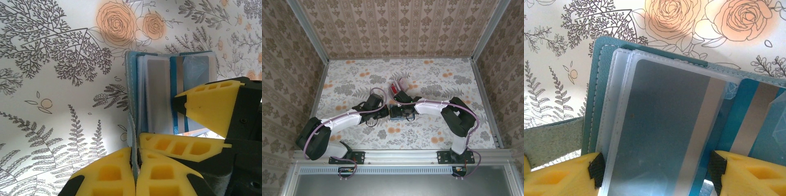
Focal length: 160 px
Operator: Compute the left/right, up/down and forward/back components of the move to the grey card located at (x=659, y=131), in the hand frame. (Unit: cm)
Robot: 0.0 centimeters to the right; 2.2 centimeters up; 0.3 centimeters back
